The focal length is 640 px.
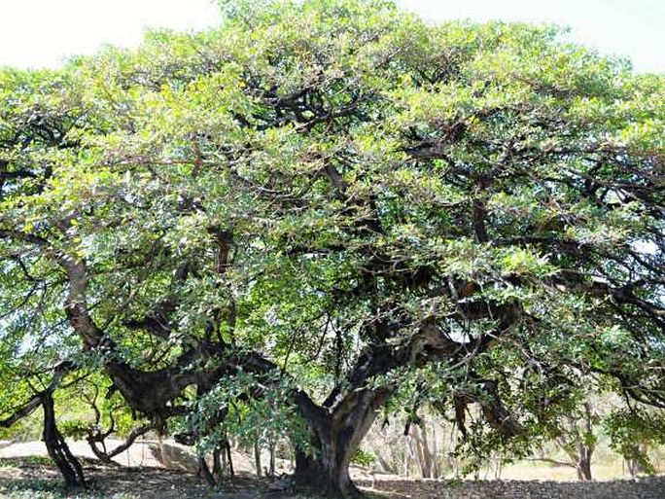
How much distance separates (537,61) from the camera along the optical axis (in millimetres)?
7592

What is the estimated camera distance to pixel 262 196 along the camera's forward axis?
7.22m

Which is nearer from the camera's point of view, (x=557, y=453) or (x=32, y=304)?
(x=32, y=304)

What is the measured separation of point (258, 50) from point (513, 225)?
3927mm

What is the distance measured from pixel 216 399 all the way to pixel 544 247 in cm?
434

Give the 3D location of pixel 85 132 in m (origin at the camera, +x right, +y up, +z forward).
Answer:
(-3.01, 1.42, 7.75)

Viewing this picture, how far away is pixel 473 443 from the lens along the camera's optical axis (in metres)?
9.91

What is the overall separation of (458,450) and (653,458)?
69.5 ft

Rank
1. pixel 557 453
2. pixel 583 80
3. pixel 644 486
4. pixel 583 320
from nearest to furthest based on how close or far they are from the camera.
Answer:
pixel 583 320 < pixel 583 80 < pixel 644 486 < pixel 557 453

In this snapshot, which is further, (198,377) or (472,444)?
(472,444)

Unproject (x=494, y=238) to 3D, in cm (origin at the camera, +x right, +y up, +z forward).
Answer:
(200, 13, 789)

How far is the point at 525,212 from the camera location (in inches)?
267

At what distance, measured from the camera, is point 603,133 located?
273 inches

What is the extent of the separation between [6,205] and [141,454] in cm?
1026

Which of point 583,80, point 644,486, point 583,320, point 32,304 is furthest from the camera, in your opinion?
point 644,486

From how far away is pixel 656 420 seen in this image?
32.3ft

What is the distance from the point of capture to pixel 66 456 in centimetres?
916

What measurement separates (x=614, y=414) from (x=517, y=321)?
3.90 m

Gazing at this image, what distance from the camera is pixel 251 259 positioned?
21.9 ft

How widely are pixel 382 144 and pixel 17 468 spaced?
29.0 ft

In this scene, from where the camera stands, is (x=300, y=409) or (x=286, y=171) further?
(x=300, y=409)

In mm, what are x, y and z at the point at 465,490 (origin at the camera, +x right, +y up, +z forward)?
(2366, -4299, 11365)

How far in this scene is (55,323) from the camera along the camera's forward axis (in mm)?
9652
